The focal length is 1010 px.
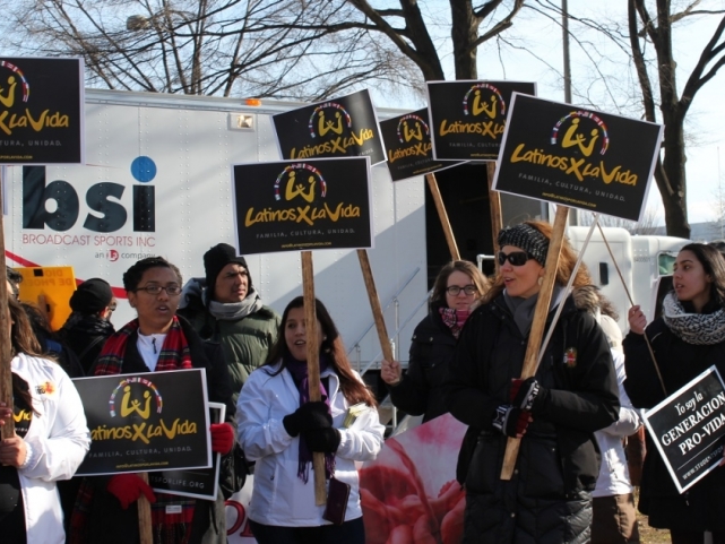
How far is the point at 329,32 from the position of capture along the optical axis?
17250 millimetres

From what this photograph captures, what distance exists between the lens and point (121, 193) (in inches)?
333

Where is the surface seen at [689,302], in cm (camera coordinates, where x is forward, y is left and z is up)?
(508, -165, -15)

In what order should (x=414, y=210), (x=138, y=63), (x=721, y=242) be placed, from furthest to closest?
1. (x=138, y=63)
2. (x=414, y=210)
3. (x=721, y=242)

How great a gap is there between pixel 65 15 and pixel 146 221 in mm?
11985

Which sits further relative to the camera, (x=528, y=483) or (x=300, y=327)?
(x=300, y=327)

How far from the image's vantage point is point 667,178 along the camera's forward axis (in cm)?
1758

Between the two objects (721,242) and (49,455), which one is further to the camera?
(721,242)

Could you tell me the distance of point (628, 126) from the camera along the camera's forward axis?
174 inches

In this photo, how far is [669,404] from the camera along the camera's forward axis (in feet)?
15.3

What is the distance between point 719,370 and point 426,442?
1.57 m

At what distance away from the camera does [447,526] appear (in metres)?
5.39

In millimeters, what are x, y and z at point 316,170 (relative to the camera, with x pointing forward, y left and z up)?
(4988, 230, 505)

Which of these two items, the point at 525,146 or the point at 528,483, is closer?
the point at 528,483

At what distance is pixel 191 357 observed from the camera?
455 centimetres

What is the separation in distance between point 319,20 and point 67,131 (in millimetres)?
13637

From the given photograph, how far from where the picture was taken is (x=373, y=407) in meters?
5.02

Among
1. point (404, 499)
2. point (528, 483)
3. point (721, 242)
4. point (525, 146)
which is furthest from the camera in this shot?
point (721, 242)

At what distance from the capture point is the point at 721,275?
5.00m

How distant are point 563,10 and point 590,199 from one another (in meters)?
13.7

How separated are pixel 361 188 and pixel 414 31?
11949 mm

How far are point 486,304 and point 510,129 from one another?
2.75 ft

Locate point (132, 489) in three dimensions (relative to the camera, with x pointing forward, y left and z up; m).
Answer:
(4.25, 0.97, -0.92)
